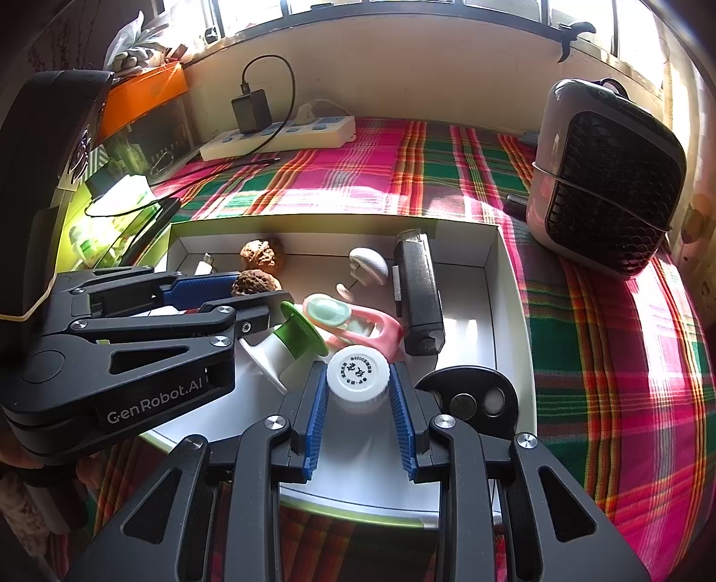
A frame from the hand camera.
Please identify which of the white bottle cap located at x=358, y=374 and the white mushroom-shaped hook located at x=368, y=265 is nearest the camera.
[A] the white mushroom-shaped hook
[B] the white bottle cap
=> B
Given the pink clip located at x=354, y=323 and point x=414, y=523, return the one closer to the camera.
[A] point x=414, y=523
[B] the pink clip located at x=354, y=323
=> A
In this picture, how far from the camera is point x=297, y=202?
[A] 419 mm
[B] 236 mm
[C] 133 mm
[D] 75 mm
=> B
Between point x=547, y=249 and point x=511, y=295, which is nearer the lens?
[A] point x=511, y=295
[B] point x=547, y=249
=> A
